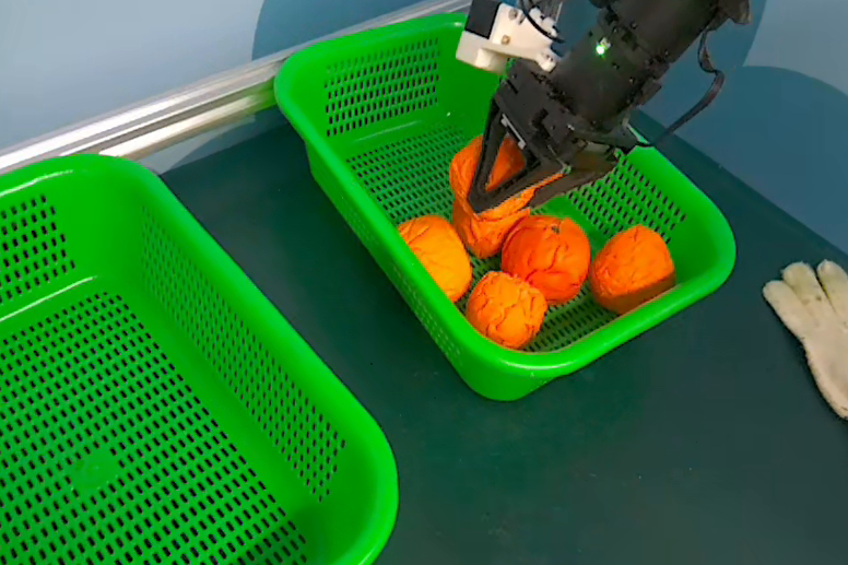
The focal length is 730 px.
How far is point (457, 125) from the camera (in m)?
0.74
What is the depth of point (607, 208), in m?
0.65
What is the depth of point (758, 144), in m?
0.81
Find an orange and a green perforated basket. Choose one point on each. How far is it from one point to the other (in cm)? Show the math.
Orange: at (548, 245), depth ~ 57.8 cm
Green perforated basket: at (89, 472), depth ~ 48.2 cm
Offset in the image plane ~ 34.9 cm
Depth offset = 57.8 - 48.2 = 9.6 cm
Straight-line distance = sqrt(offset in the image plane**2 + depth offset**2) = sqrt(34.9**2 + 9.6**2) = 36.2 cm
